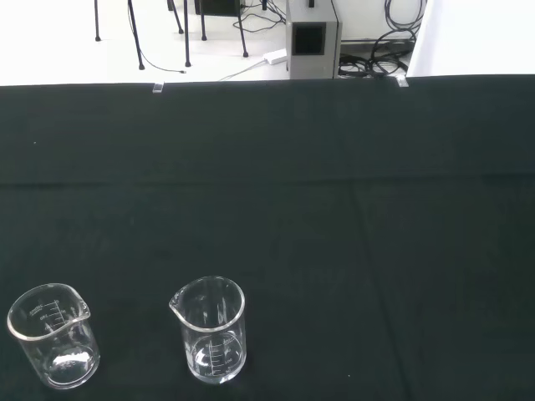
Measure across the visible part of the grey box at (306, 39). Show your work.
True size ≈ 24.0 cm
Opposite edges: (287, 39), (340, 39)
Size in pixels = 340 − 287 = 53 px
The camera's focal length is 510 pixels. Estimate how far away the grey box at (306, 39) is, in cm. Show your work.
Distance from the camera = focal length × true size ÷ size in pixels = 510 × 24.0 ÷ 53 = 230.9 cm
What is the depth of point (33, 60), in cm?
278.8
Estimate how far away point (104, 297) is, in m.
0.624
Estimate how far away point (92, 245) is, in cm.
69.3
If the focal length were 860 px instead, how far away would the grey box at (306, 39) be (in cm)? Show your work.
Distance from the camera = focal length × true size ÷ size in pixels = 860 × 24.0 ÷ 53 = 389.4 cm
